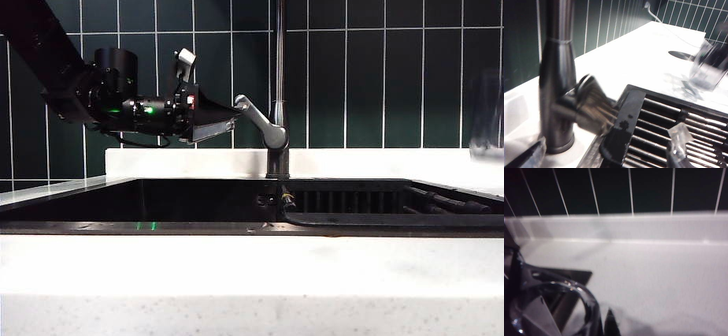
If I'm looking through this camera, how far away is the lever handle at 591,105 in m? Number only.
0.109
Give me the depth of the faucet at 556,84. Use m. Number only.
0.166
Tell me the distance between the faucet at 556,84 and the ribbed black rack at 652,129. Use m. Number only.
0.281
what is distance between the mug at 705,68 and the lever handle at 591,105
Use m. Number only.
0.337
